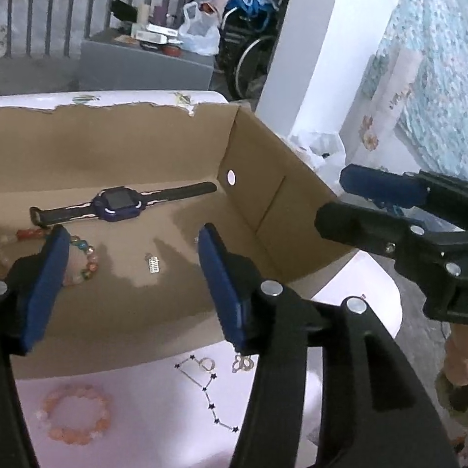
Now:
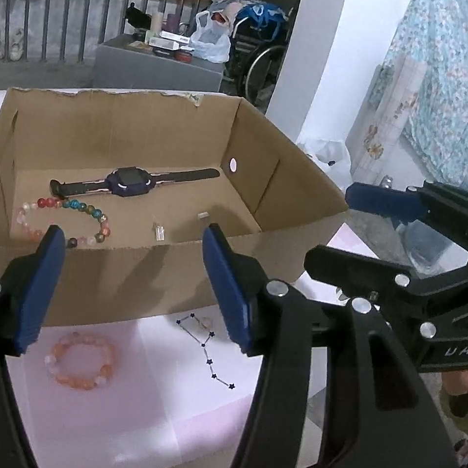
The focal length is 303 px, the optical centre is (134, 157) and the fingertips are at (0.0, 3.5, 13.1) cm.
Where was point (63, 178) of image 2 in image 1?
[43, 204]
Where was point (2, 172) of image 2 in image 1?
out of view
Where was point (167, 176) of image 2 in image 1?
[159, 195]
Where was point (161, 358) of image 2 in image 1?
[160, 406]
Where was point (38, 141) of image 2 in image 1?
[14, 162]
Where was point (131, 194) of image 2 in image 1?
[121, 218]
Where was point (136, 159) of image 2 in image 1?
[125, 175]
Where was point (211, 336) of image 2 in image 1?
[213, 378]
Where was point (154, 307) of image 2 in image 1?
[151, 350]
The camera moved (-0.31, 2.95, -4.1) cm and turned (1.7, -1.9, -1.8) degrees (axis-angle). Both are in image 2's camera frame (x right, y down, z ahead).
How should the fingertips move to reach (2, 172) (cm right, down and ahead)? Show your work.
Same point in image 1: out of view, so can't triangulate
Depth ≈ 25.7 cm
Right of the camera ≈ -12.0 cm
Down from the camera ≈ 1.4 cm
From the fingertips = (right, down, depth) − fingertips = (-12.0, 1.4, 25.7) − (0.0, 3.5, 13.1) = (-12.0, -2.1, 12.6) cm
Between the fingers? no
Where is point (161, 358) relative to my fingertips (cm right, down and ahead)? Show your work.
Same point in image 1: (160, 406)
Lens distortion: too large to triangulate
Depth ≈ 20.1 cm
Right of the camera ≈ 2.2 cm
Down from the camera ≈ 16.0 cm
From the fingertips = (right, down, depth) − fingertips = (2.2, 16.0, 20.1) − (0.0, 3.5, 13.1) = (2.2, 12.5, 7.0) cm
Between the fingers? no
